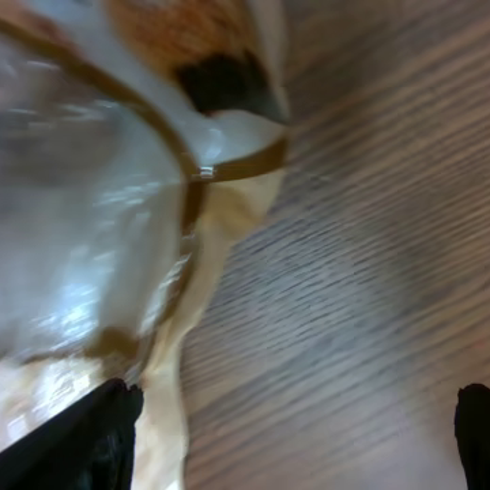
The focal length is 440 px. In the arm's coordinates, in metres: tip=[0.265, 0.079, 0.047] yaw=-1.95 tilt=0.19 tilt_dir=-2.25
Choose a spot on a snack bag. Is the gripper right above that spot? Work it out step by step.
Snack bag: at (82, 117)
Going straight down, the gripper lands at: (275, 272)
Offset right in the image ≈ -0.046 m
Offset up in the image ≈ 0.053 m
Image right, in the arm's axes = (cos(yaw), sin(yaw)) = (cos(-1.95), sin(-1.95)) = (-0.370, -0.929)
Image up, in the arm's axes = (-sin(yaw), cos(yaw)) = (0.929, -0.370)
Move = offset right · image right + offset up · image up = -0.046 · (-0.370, -0.929) + 0.053 · (0.929, -0.370) = (0.066, 0.023) m
Target = tip + move = (0.265, 0.079) + (0.066, 0.023) = (0.331, 0.102) m
Length of the move = √(0.066² + 0.023²) = 0.070 m
Lined up (within 0.02 m)? 0.070 ≥ 0.02, so no
